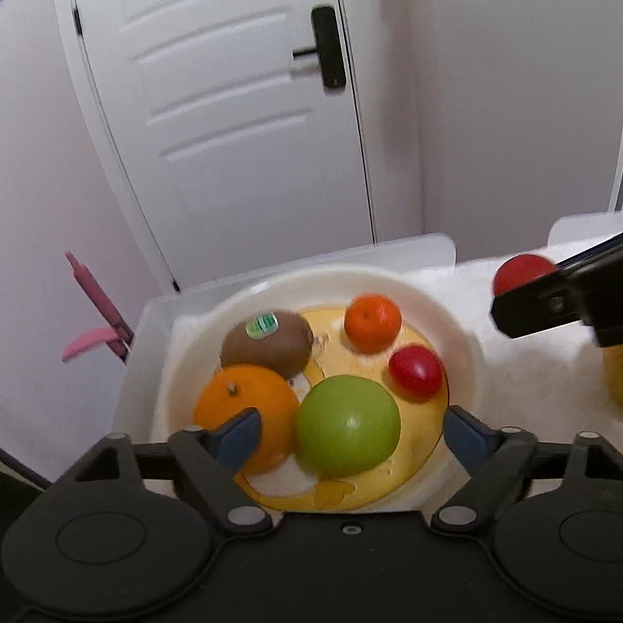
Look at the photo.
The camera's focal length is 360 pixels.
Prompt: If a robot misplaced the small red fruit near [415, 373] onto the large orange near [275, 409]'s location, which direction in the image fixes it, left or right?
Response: right

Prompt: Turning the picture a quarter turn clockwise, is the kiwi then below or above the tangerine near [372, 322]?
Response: above

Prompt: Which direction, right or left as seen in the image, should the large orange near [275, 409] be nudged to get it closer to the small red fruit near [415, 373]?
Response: right

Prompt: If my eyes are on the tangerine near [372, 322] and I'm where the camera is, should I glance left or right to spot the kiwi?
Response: left

